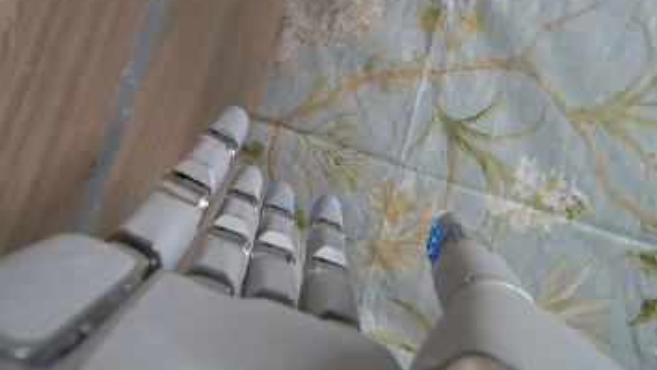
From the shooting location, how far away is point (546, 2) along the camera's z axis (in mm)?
450

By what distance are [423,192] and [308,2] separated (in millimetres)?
235

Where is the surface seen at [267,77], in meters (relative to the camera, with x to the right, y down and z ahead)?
(-0.071, -0.112, 0.469)

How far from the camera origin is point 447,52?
456 millimetres

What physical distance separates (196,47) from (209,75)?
0.036 metres

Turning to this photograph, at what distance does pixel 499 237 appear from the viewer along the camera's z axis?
17.75 inches

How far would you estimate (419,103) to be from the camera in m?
0.455

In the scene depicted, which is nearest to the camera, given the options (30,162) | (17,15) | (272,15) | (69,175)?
(17,15)

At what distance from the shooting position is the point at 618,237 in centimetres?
44.8

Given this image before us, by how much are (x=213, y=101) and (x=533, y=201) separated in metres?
0.340

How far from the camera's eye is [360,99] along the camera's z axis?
45.9 cm

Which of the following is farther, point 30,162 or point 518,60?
point 518,60

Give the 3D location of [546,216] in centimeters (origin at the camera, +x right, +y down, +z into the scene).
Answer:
(22.8, 3.2, 45.0)

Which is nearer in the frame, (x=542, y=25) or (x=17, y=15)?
(x=17, y=15)

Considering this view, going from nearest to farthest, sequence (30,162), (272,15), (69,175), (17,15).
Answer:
(17,15)
(30,162)
(69,175)
(272,15)

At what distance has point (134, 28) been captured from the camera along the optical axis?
0.192 m

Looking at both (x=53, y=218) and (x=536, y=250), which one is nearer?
(x=53, y=218)

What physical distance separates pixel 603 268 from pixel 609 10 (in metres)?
0.246

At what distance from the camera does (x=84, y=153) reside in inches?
6.98

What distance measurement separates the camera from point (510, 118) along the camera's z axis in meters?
0.450

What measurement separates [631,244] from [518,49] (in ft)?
0.729

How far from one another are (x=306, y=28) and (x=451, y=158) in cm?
20.8

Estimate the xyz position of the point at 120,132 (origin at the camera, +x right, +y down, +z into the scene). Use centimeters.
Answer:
(-10.5, -2.4, 20.3)
